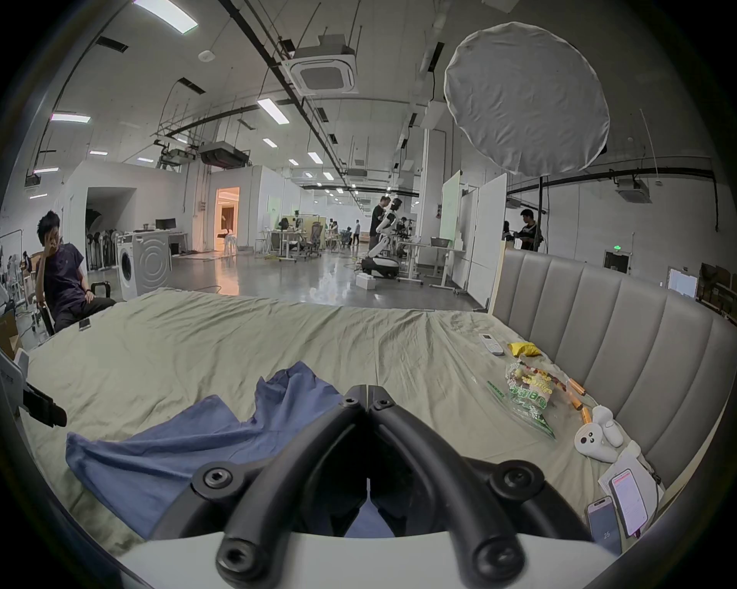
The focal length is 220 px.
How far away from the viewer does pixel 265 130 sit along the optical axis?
5.287 metres

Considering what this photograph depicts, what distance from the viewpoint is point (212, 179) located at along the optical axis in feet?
18.412

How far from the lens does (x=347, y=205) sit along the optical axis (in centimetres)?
710.5

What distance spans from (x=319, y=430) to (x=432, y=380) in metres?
0.495

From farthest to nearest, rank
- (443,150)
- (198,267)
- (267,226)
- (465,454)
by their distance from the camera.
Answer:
(267,226)
(443,150)
(198,267)
(465,454)

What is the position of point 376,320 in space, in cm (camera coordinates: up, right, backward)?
(-10.4, 3.2, -86.1)

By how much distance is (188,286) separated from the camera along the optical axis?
274.5cm

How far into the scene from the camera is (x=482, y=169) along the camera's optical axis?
5.627 m

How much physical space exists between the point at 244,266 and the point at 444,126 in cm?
655.3

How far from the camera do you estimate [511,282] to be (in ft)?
2.765

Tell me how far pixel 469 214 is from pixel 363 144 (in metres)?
5.507

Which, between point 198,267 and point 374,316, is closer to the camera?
point 374,316

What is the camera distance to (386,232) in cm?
399.3

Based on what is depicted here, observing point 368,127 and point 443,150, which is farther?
point 368,127

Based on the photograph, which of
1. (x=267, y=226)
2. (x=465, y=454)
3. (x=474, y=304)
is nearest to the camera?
(x=465, y=454)

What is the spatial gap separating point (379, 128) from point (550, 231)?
7.099m

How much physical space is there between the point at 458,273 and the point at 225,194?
771.1 cm

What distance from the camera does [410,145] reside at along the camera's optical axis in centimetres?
600.2

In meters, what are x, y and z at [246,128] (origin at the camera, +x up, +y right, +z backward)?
(5.274, -3.893, -4.896)

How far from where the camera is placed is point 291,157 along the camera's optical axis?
6.511 m

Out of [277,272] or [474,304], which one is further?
[277,272]

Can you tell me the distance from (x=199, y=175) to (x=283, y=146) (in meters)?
3.075

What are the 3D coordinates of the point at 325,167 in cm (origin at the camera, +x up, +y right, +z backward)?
(460.1, -156.4, -697.5)
